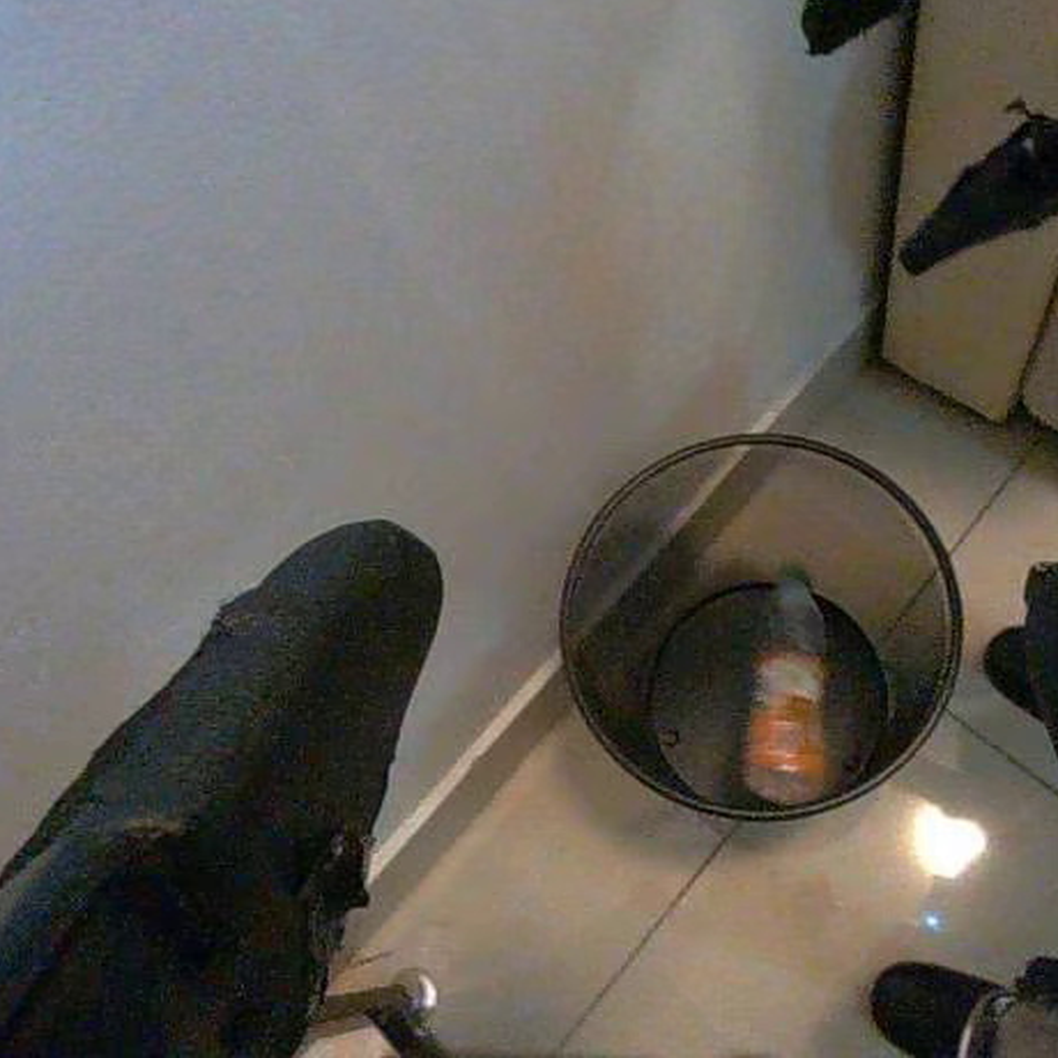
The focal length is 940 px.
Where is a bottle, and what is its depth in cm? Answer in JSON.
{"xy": [785, 734], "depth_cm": 76.1}
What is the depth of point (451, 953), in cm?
74.4
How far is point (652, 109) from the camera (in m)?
0.456
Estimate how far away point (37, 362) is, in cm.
28.9
